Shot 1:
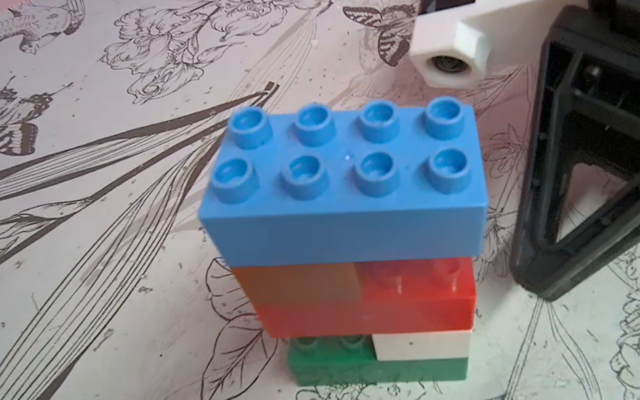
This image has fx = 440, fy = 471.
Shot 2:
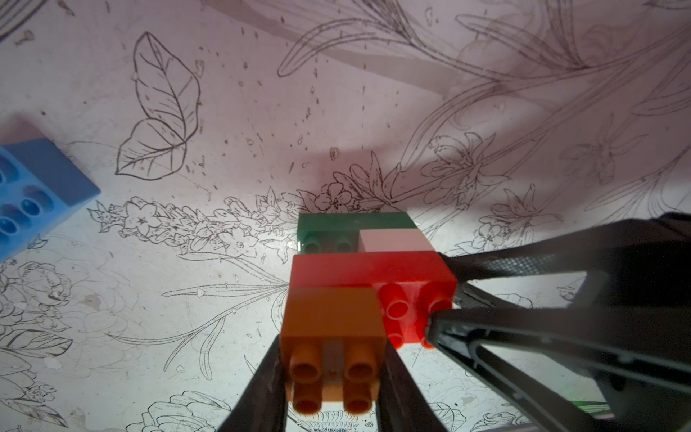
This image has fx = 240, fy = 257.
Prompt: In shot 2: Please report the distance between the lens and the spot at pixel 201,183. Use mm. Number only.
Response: 129

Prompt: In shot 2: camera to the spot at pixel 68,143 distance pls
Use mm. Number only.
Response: 118

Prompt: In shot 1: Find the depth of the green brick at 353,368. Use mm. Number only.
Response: 156

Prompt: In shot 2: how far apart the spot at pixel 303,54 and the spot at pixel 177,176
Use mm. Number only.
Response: 86

